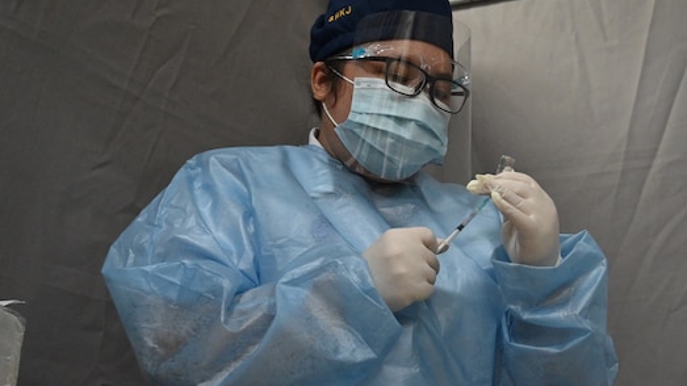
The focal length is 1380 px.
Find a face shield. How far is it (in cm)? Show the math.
Location: (426, 72)
Endpoints: (392, 12), (473, 176)
Apparent size = sqrt((473 - 392)^2 + (176 - 12)^2) = 183 px
Physical size ≈ 26.0 cm
Depth = focal length * physical size / apparent size = 1380 * 26.0 / 183 = 196.1 cm
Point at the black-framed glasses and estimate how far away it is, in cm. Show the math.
Location: (417, 79)
Endpoints: (330, 58), (469, 95)
Apparent size = sqrt((469 - 330)^2 + (95 - 58)^2) = 144 px
Physical size ≈ 20.3 cm
Depth = focal length * physical size / apparent size = 1380 * 20.3 / 144 = 194.5 cm
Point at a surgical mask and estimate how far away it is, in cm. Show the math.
Location: (392, 130)
Endpoints: (326, 108), (445, 154)
Apparent size = sqrt((445 - 326)^2 + (154 - 108)^2) = 128 px
Physical size ≈ 18.1 cm
Depth = focal length * physical size / apparent size = 1380 * 18.1 / 128 = 195.1 cm
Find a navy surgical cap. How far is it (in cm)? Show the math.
Location: (382, 16)
Endpoints: (313, 26), (449, 4)
Apparent size = sqrt((449 - 313)^2 + (26 - 4)^2) = 138 px
Physical size ≈ 19.9 cm
Depth = focal length * physical size / apparent size = 1380 * 19.9 / 138 = 199.0 cm
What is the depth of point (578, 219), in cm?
291.7
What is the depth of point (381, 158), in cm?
195.6
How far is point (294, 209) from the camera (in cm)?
187.8
